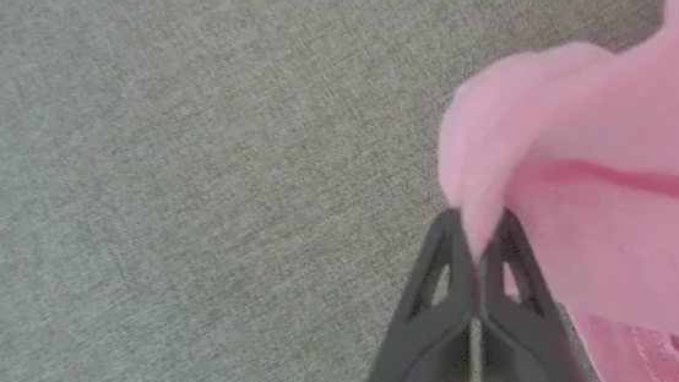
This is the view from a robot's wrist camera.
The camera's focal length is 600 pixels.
Seen from the camera, of the spot at (15, 108) and the spot at (417, 15) the further one is the spot at (15, 108).
Relative to the camera, the spot at (14, 22) sits at a depth of 0.20 m.
From where the picture was taken, the spot at (48, 172) is about 0.19 m away.
The z-distance from the camera to the spot at (102, 338) is 0.18 m.
Along the camera's viewing axis, the spot at (10, 294) is 0.19 m out.
The distance between the lens and the spot at (92, 142) is 0.19 m.
A straight line from the spot at (15, 108) to the spot at (10, 294) would be 0.05 m long.
The segment joining the spot at (417, 15) and the spot at (102, 338) has a length of 0.12 m.
